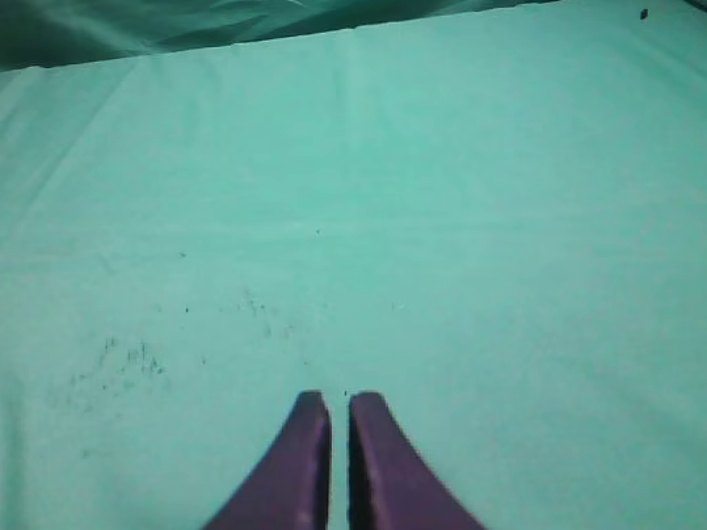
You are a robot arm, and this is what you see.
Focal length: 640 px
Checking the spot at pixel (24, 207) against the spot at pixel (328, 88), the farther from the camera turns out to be the spot at pixel (328, 88).
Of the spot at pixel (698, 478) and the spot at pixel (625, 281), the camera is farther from the spot at pixel (625, 281).
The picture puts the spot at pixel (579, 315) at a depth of 30.9 cm.
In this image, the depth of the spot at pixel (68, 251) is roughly 41.4 cm.
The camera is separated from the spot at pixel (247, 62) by 62.4 cm.
